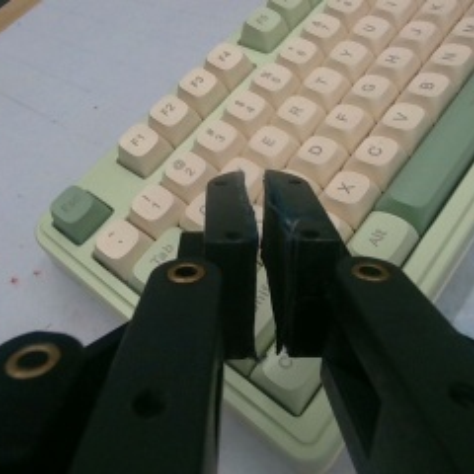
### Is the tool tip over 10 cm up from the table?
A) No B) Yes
A

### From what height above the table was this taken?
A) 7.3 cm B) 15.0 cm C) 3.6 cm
B

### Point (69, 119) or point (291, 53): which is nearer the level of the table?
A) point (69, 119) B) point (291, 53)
A

